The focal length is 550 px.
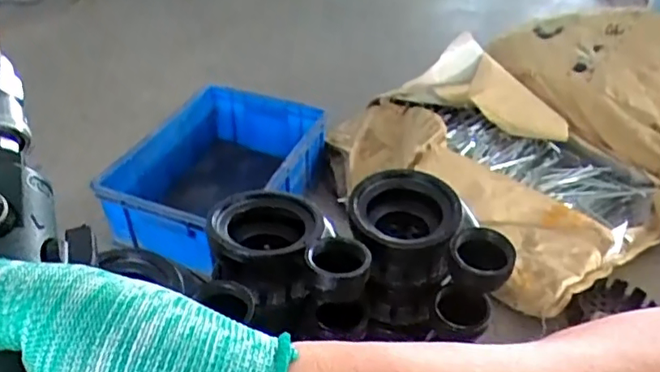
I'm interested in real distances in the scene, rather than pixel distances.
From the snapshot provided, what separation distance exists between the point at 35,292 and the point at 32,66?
1420mm

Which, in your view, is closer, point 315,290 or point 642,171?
point 315,290

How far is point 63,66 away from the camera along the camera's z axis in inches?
53.00

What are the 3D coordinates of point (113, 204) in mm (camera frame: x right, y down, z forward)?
(-360, 30, 919)

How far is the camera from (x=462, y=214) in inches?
27.77

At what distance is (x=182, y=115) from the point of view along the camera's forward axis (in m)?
1.099

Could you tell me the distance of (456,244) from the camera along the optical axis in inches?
26.20

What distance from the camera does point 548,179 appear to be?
1.120m

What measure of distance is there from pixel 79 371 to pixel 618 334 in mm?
203

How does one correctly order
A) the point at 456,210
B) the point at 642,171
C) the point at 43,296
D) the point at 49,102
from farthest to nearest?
1. the point at 49,102
2. the point at 642,171
3. the point at 456,210
4. the point at 43,296

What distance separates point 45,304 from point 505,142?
3.687 feet

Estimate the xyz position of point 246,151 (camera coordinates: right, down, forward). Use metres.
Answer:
(-0.184, -0.076, 1.214)

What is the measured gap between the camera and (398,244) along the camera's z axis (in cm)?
67.4

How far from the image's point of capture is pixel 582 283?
2.923 ft

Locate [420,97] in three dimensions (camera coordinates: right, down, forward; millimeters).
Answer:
(196, -193, 1204)

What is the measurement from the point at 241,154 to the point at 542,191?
63.5 centimetres

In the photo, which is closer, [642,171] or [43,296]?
[43,296]

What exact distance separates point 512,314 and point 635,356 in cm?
74.1

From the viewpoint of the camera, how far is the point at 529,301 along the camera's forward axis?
886 mm

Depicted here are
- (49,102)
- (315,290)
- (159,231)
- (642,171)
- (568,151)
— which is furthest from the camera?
(49,102)

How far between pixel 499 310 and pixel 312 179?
41.8cm

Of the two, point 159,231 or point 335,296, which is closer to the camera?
point 335,296

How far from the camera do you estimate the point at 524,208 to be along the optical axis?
1007 millimetres
